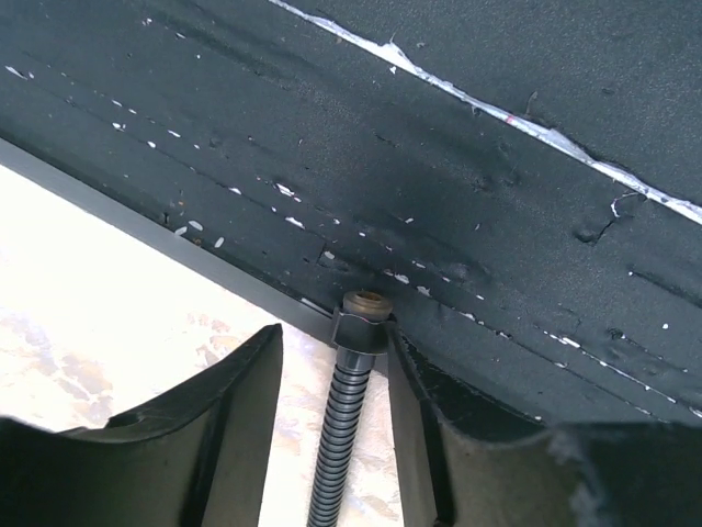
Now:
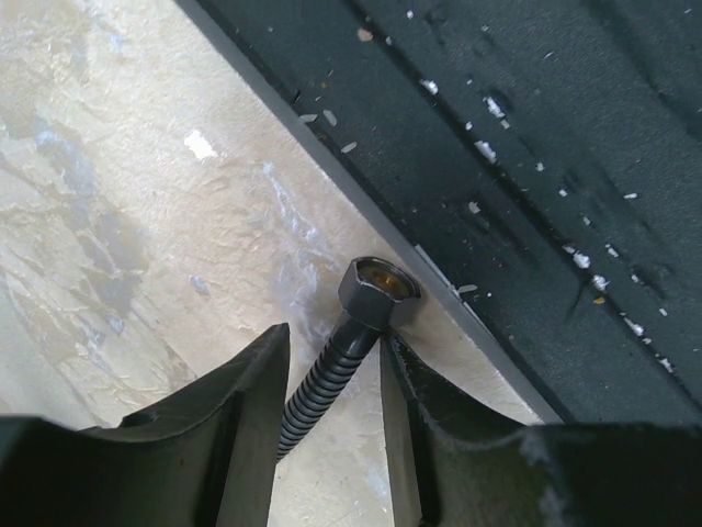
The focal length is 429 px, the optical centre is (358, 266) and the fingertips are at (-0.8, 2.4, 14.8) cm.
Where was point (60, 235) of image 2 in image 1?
[42, 383]
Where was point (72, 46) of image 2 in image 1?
out of view
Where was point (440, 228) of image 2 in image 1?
[312, 279]
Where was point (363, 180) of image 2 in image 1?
[241, 263]
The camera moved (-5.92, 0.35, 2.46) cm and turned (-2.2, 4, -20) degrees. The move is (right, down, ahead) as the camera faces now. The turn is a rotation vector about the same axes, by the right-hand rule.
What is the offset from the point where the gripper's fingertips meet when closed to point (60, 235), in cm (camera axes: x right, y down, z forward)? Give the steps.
In image 1: (42, 383)
Lens distortion: small
Corrected for the turn = (42, 383) rotated by (2.2, -4, 20) degrees = (-24, 246)
Parallax in x = -24 - 60 = -84 px
Pixels from centre = -24 - 358 = -382 px
Depth = (focal length × move right - pixels from centre × move ahead) / parallax = (429 × (-5.92) - (-382) × 2.46) / (-84) = (-2539.68 - (-939.72)) / (-84) = -1599.96 / (-84) = 19.0 cm
Right of the camera = (x - centre x) × depth / focal length = (60 - 358) × 19.0 / 429 = -13.2 cm
Down from the camera = (y - centre y) × depth / focal length = (235 - 266) × 19.0 / 429 = -1.4 cm
Offset = (right, down, depth) - fingertips = (-13.2, -1.4, 19.0) - (-0.8, 2.4, 14.8) = (-12.4, -3.8, 4.2) cm
Between the fingers? no
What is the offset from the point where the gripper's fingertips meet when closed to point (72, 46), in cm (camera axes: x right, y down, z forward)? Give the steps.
In image 1: out of view, so can't triangulate
Estimated depth ≈ 15.2 cm
Right of the camera ≈ -10.3 cm
Down from the camera ≈ -7.9 cm
Offset = (right, down, depth) - fingertips = (-10.3, -7.9, 15.2) - (-0.8, 2.4, 14.8) = (-9.5, -10.3, 0.4) cm
Between the fingers? no
